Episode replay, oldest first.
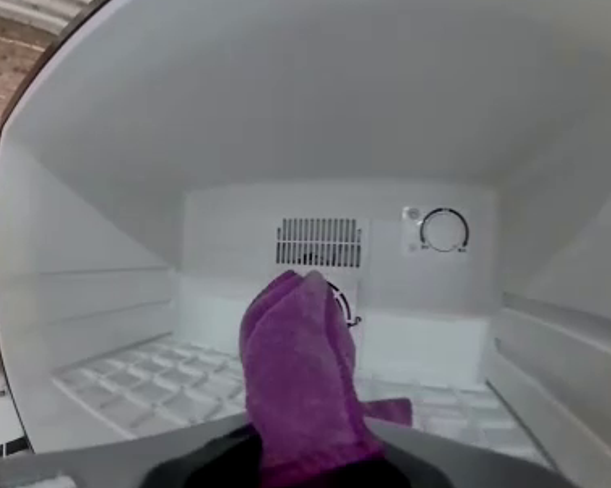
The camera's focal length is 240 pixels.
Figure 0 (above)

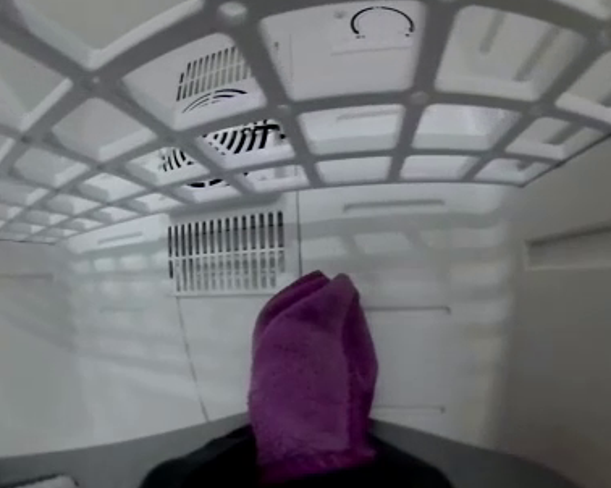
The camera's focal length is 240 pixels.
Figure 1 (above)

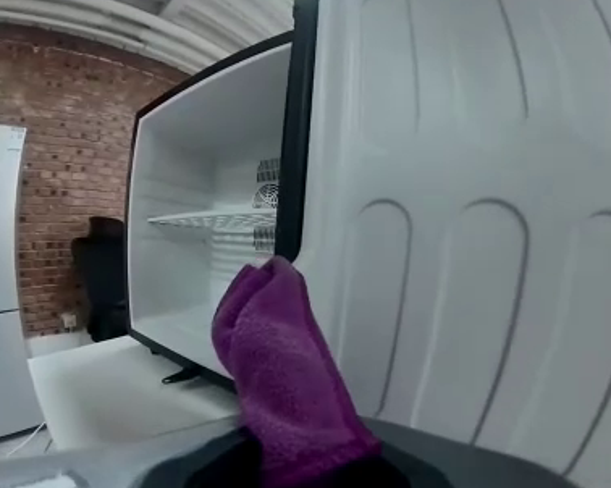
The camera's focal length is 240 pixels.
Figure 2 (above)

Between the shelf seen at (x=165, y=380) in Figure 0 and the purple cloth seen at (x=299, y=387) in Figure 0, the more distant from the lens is the shelf.
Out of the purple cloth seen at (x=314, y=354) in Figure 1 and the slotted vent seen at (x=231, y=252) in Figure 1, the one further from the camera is the slotted vent.
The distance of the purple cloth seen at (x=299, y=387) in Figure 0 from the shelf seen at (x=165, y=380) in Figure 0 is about 0.145 m.
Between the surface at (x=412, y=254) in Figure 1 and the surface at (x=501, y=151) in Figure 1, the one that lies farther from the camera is the surface at (x=412, y=254) in Figure 1.
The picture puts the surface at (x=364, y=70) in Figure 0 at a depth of 0.098 m.
